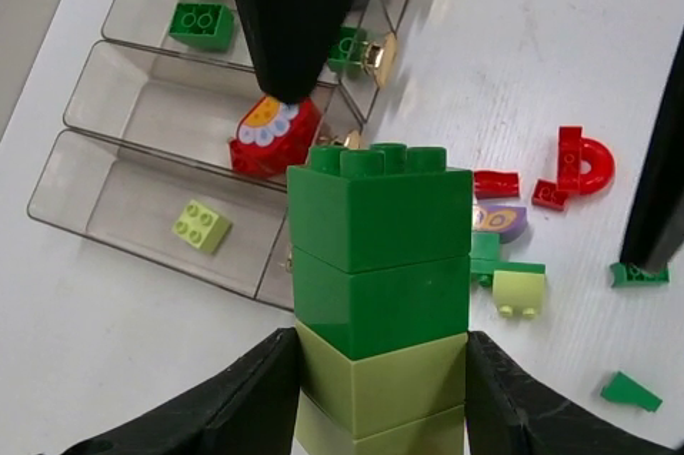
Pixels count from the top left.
How long is the green lego brick near (394, 217) from one end to the other?
About 4.2 centimetres.
The green lego brick near (394, 217) width?
About 2.4 centimetres.
